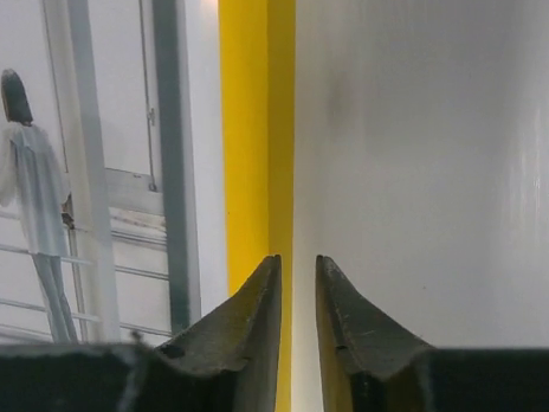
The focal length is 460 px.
**Question:** From the camera's point of view, which is nearer: the point at column 267, row 63 or the point at column 165, row 84?
**Answer:** The point at column 267, row 63 is closer to the camera.

**Question:** depth of the point at column 234, row 34
(Unit: centimeters) Roughly is fine.
**Answer:** About 16 cm from the camera.

**Question:** distance camera the point at column 127, row 207
(Unit: centimeters) Roughly is fine.
**Answer:** It's 24 cm away.

**Question:** How far is the point at column 318, row 225 from me, looking through this camera in centimeters? Roughly is fine.
**Answer:** Depth: 19 cm.

**Question:** Can you tell how far the point at column 38, row 390 is from the camera in centimeters? Roughly is fine.
**Answer:** About 3 cm.

